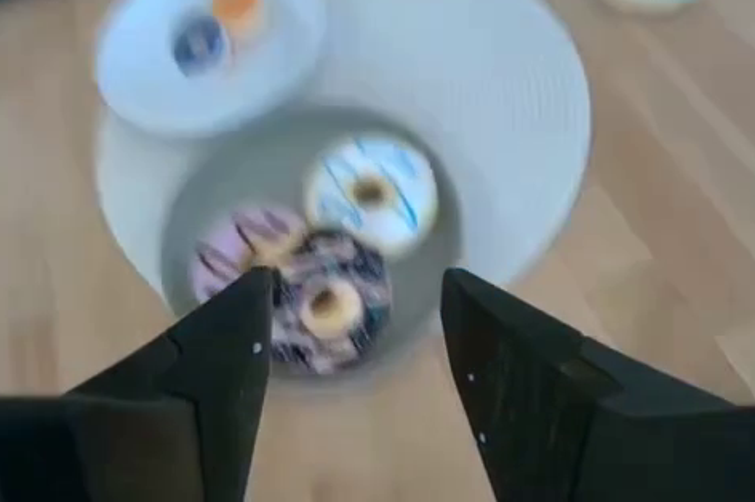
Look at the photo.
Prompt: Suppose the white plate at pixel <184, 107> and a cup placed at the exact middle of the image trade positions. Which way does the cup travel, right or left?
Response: Left.

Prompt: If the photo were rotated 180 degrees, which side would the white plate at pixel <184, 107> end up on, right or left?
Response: Right.

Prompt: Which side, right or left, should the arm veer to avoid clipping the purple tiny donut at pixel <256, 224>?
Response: Right.

